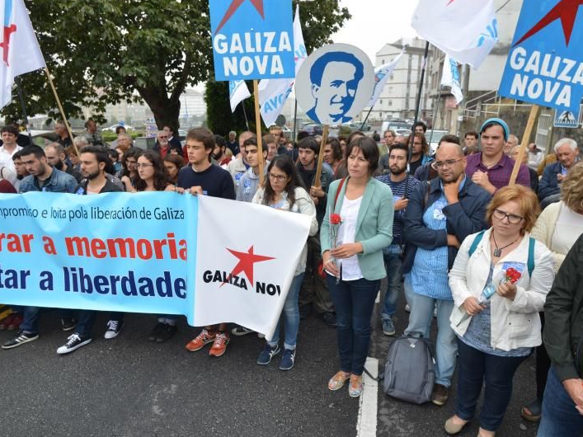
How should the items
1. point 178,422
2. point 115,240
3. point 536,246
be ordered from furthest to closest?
point 115,240, point 178,422, point 536,246

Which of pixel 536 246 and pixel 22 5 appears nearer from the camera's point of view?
pixel 536 246

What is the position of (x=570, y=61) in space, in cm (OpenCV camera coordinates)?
(211, -119, 315)

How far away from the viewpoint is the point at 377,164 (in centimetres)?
321

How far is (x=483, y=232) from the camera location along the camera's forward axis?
269 cm

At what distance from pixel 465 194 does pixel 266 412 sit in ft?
7.19

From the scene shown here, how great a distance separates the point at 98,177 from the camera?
4.23 metres

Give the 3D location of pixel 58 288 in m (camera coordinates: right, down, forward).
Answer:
(-2.24, 0.67, 4.15)

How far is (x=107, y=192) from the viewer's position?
3996mm

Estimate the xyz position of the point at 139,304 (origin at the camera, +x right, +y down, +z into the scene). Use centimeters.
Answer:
(-144, 82, 408)

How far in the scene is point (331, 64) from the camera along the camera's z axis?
3.95 m

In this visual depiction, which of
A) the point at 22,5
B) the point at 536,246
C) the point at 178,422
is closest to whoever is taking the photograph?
the point at 536,246

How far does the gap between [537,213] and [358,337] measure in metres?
1.56

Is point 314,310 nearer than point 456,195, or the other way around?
point 456,195

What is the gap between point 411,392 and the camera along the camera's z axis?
3.20 meters

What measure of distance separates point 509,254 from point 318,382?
6.09 ft

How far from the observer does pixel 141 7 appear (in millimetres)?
10859

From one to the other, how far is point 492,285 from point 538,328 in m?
0.38

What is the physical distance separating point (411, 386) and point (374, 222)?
50.1 inches

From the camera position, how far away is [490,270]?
8.39 feet

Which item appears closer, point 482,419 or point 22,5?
point 482,419

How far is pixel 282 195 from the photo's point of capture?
368 cm

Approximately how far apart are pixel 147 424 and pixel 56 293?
1.82 meters
